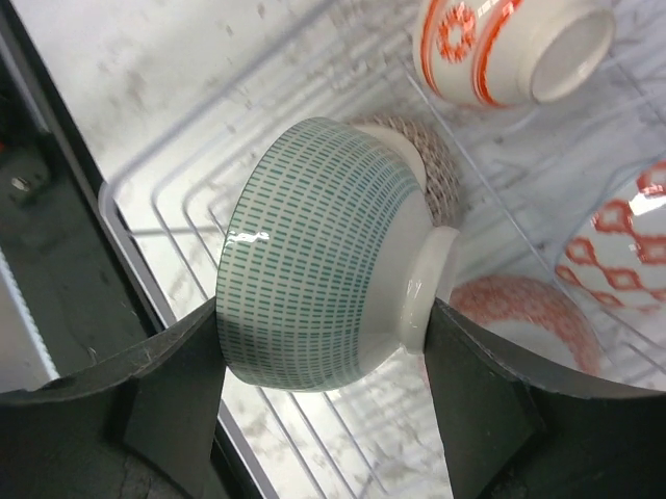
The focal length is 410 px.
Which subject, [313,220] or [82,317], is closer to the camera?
[313,220]

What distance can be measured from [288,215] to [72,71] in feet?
1.368

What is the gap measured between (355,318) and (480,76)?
0.157m

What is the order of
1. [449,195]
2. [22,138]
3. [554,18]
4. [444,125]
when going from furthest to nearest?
[22,138] → [444,125] → [449,195] → [554,18]

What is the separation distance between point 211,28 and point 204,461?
0.368 meters

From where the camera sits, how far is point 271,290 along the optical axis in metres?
0.118

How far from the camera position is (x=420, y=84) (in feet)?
1.042

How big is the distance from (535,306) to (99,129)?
0.414 meters

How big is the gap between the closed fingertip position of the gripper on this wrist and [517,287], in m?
0.162

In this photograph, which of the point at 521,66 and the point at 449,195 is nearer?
the point at 521,66

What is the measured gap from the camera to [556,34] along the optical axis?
0.615 feet

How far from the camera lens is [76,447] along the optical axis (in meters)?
0.059

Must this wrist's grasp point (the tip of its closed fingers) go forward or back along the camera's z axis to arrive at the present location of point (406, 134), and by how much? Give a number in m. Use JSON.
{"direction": "forward", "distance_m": 0.099}

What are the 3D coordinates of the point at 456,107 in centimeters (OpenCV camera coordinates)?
(9.6, -11.0, 31.1)

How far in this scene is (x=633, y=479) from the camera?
0.050 metres

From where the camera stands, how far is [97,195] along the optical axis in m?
0.400

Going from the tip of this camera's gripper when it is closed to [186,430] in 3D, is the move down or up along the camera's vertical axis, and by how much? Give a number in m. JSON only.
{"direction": "down", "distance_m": 0.025}

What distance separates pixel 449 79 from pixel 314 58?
0.158m

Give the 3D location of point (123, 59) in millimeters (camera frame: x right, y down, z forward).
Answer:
(-201, -185, 390)

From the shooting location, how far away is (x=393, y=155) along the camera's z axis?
146 millimetres

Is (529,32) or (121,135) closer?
(529,32)

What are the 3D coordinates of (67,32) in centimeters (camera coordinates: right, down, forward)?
(-26.7, -22.0, 40.7)

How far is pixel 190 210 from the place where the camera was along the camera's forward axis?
0.373 meters

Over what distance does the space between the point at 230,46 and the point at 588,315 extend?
364 millimetres

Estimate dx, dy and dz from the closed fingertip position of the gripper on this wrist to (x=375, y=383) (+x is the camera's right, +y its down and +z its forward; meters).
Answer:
(0.038, 0.087, 0.182)

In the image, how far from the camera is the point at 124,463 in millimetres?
72

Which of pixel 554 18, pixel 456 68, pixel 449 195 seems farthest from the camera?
pixel 449 195
